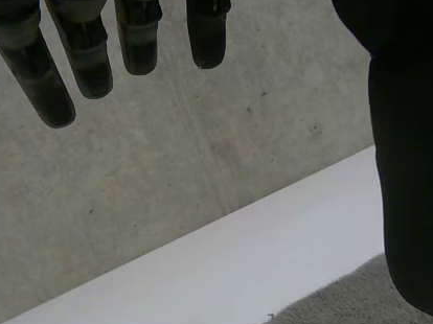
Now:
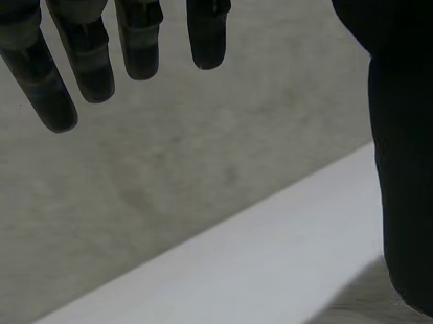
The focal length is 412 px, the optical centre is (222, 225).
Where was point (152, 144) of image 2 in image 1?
[241, 98]
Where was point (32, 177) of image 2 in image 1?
[132, 126]
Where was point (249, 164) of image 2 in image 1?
[334, 121]
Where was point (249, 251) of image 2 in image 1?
[341, 202]
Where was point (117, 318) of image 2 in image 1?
[214, 258]
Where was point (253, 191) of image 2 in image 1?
[337, 149]
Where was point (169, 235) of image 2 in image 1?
[254, 188]
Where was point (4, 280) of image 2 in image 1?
[105, 222]
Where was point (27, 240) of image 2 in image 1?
[126, 186]
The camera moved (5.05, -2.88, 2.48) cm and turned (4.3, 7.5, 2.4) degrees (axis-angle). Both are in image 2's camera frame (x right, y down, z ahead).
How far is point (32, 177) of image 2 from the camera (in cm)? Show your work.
In image 1: (132, 126)
Lens distortion: small
Corrected for the turn = (132, 126) rotated by (-4.3, -7.5, -2.4) degrees = (72, 160)
Disparity in x = 72 - 32 = 40 px
Pixels from centre = 72 - 222 = -150 px
Depth = (focal length · move right - pixels from centre · move ahead) / disparity = (412 · 5.05 - (-150) · 2.48) / 40 = (2080.6 - (-372)) / 40 = 2452.6 / 40 = 61.3 cm
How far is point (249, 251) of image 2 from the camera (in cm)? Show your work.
In image 1: (341, 202)
Lens distortion: small
Corrected for the turn = (341, 202) rotated by (-4.3, -7.5, -2.4) degrees = (284, 229)
Disparity in x = 284 - 249 = 35 px
Pixels from centre = 284 - 222 = 62 px
Depth = (focal length · move right - pixels from centre · move ahead) / disparity = (412 · 5.05 - 62 · 2.48) / 35 = (2080.6 - 153.76) / 35 = 1926.84 / 35 = 55.1 cm
